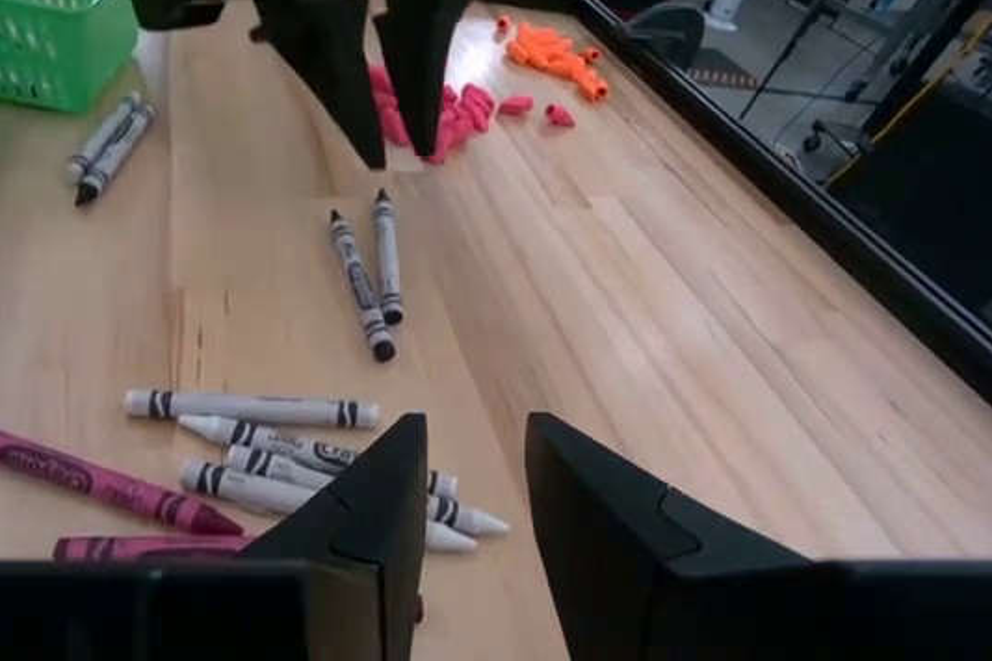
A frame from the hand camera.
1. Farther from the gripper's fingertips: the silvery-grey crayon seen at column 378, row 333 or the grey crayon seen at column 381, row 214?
The grey crayon
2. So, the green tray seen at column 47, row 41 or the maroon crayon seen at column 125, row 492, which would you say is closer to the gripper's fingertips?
The maroon crayon
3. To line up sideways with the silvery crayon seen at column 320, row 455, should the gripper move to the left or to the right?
Left
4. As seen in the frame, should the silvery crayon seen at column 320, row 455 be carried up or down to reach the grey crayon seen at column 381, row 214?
Up
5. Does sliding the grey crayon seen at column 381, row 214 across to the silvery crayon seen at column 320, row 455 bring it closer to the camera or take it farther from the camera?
Closer
